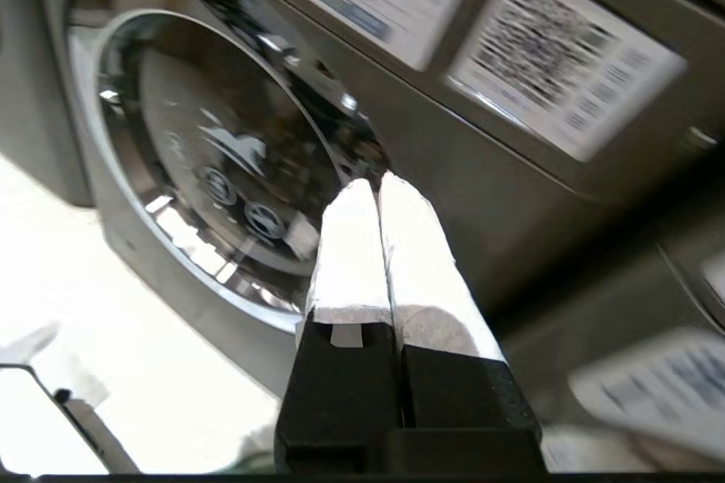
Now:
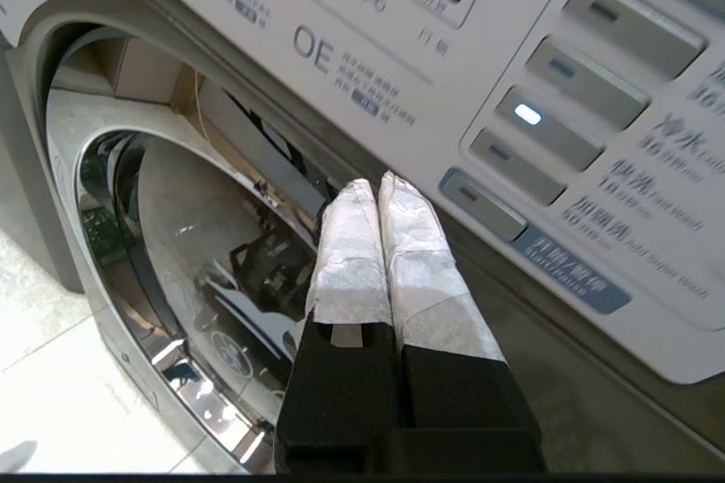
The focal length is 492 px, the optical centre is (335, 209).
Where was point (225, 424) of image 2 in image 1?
[213, 268]
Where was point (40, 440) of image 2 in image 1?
[63, 319]
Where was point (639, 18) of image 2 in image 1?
out of view
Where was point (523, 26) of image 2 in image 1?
out of view
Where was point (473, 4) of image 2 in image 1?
out of view
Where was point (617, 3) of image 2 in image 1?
out of view
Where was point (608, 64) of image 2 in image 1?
out of view
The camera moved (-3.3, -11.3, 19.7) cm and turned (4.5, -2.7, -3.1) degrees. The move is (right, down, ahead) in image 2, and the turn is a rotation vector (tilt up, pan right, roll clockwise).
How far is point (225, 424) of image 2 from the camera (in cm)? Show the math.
Same point in image 1: (213, 268)
Lens distortion: small
Corrected for the turn = (213, 268) rotated by (-4.5, 2.7, 3.1) degrees = (232, 301)
Disparity in y = 301 - 424 = -123 px
Pixels from centre = 301 - 209 = 92 px
Depth = (focal length * move down - pixels from centre * move ahead) / disparity = (492 * (-11.3) - 92 * 19.7) / (-123) = (-5559.6 - 1812.4) / (-123) = -7372 / (-123) = 59.9 cm
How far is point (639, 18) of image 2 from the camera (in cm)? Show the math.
Same point in image 1: out of view, so can't triangulate
Depth by eye: about 9.7 cm
